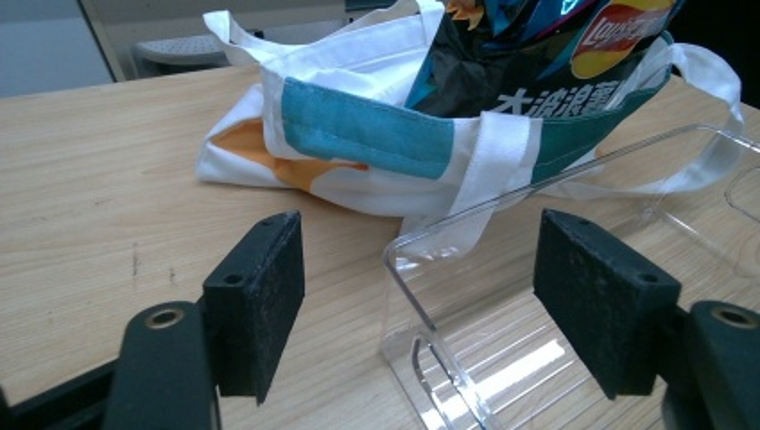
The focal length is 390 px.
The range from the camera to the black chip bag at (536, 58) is 7.5 inches.
